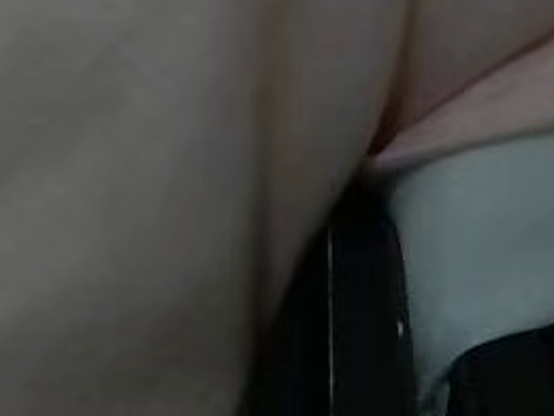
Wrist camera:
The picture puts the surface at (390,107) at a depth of 85 millimeters.
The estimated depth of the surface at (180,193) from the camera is 72 millimeters.
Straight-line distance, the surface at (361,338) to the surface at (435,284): 10 millimeters.
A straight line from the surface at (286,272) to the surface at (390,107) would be 19 millimeters long.
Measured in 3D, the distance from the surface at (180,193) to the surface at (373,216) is 21 millimeters.
